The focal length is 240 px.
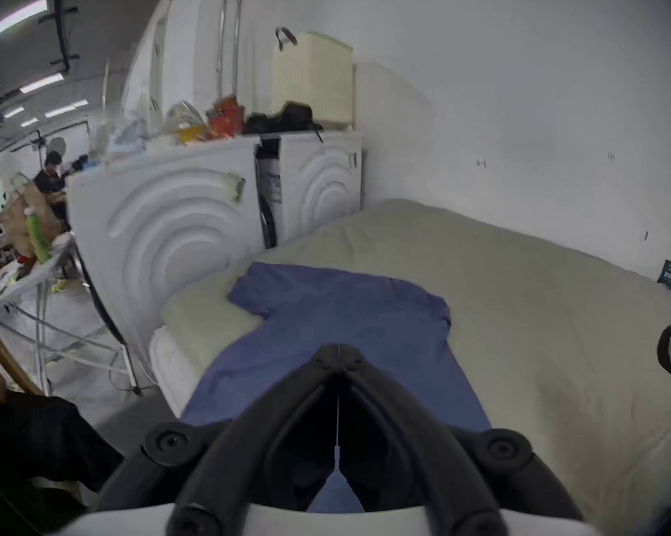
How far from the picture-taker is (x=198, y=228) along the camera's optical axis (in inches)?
22.82

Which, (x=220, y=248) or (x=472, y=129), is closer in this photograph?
(x=220, y=248)

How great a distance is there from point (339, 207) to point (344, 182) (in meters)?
0.122

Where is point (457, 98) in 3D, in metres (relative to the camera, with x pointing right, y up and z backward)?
(0.563, 0.770, -0.815)

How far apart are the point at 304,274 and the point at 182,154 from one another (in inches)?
17.12

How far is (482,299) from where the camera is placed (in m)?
0.479

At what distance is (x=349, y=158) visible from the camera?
3.417ft

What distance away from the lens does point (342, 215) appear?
114.3 centimetres

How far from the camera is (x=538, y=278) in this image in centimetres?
53.2

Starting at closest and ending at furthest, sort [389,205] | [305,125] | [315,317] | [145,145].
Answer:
[315,317] → [145,145] → [305,125] → [389,205]

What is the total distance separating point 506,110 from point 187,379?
1.389 metres

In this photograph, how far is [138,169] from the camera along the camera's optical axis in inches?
15.66

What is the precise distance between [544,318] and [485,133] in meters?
0.859

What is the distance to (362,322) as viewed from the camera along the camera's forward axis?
1.393 ft

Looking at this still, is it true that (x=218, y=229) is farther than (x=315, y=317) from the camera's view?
Yes

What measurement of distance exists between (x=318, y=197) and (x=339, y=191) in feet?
0.484

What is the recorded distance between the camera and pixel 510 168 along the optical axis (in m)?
0.818

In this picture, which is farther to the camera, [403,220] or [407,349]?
[403,220]

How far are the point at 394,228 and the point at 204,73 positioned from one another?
1459mm

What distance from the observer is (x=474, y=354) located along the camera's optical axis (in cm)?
35.5

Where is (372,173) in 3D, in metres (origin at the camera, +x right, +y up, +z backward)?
(0.211, 0.533, -1.267)

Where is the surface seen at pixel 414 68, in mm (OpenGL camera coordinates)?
(389, 972, -856)

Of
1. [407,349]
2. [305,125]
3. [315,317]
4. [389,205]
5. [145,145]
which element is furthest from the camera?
[389,205]
